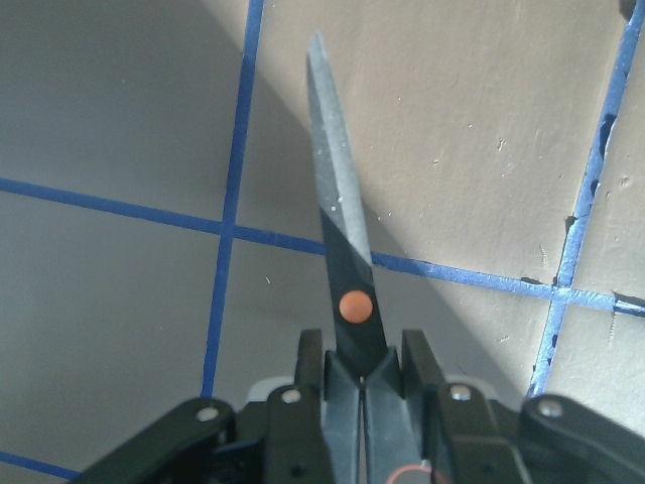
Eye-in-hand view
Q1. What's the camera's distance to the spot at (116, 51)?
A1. 339 mm, roughly.

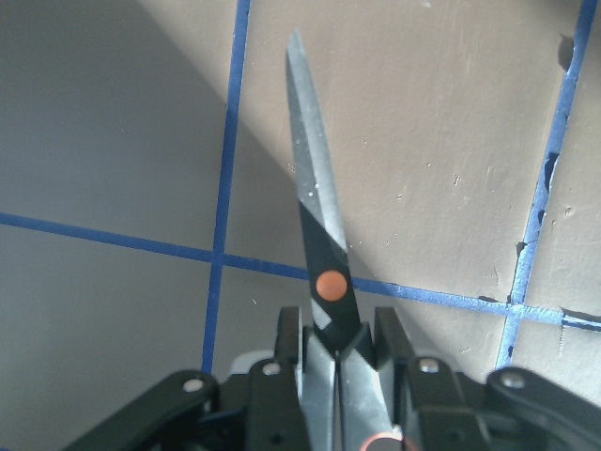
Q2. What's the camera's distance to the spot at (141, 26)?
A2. 348 mm, roughly.

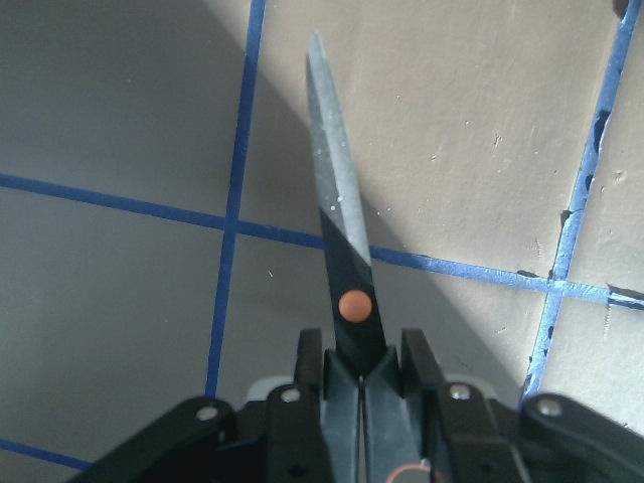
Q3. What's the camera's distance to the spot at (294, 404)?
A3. 102 mm, roughly.

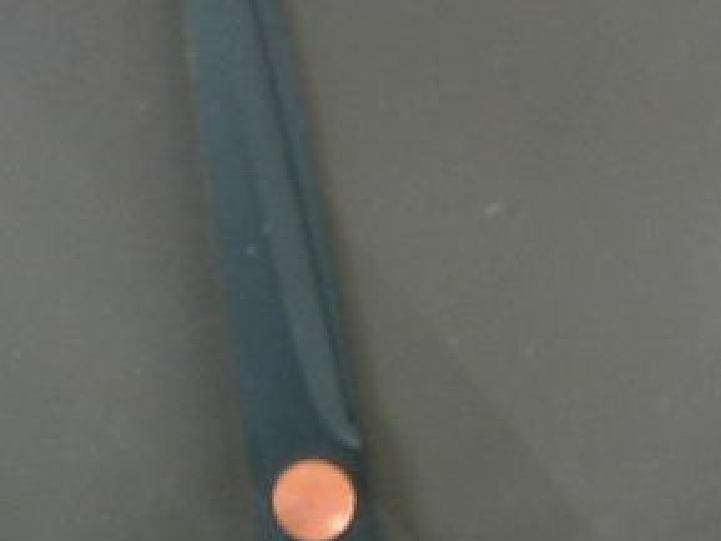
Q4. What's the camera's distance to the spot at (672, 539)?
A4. 149 mm, roughly.

